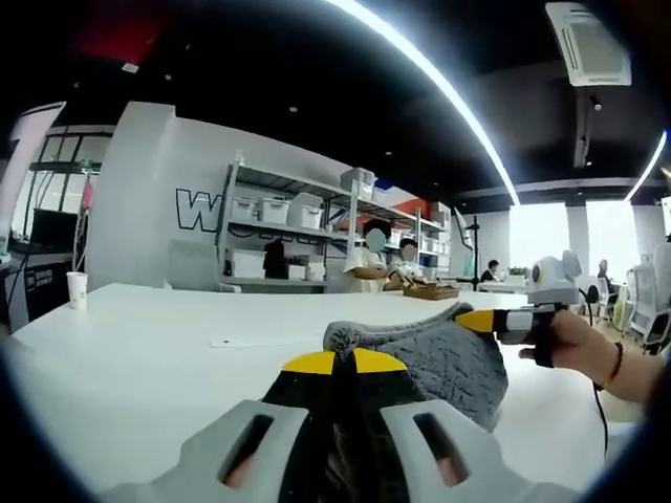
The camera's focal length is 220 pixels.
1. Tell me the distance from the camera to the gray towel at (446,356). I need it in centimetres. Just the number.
17
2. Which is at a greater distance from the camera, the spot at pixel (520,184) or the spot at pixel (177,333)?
spot at pixel (520,184)
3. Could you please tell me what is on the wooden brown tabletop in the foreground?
The tabletop is actually white; a gray cloth is on it.
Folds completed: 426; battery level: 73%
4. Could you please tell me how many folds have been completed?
So far, 426 folds have been completed.
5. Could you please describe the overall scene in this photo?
This is a bright indoor workspace with a dark ceiling, long strip lights and metal shelves holding storage bins. In the foreground, grippers with yellow tips hold a gray cloth over a large table. A few people can be seen further back in the room.
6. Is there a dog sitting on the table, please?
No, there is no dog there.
